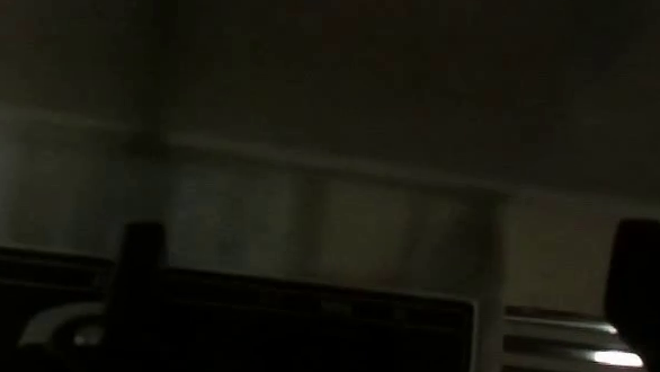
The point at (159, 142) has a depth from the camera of 0.169 metres.
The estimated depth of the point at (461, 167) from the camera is 0.187 metres.
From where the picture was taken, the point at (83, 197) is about 0.165 metres away.
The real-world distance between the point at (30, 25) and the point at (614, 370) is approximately 0.148 metres.
